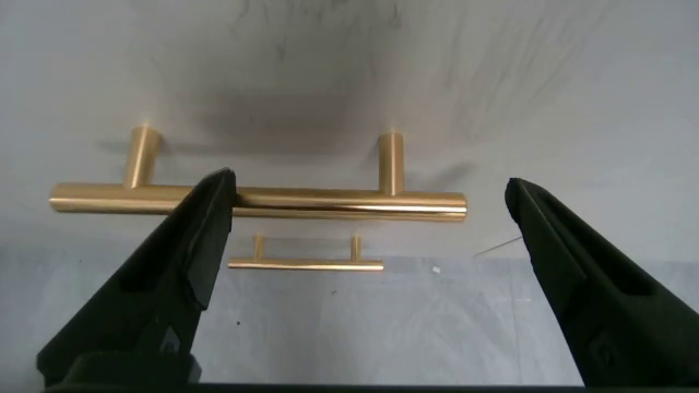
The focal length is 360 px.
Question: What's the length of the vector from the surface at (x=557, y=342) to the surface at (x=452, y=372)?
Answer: ~154 millimeters

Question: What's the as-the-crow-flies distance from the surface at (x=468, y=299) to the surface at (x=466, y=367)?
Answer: ~89 millimeters

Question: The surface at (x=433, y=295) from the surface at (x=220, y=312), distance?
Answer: ~301 millimeters

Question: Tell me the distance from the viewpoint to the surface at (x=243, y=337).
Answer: ~490 millimeters

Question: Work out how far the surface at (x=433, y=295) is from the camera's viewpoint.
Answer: ~505 millimeters

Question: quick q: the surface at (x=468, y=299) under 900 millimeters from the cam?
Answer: yes

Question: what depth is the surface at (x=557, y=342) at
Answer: ~489 millimeters

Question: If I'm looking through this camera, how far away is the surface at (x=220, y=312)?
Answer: ~499 millimeters

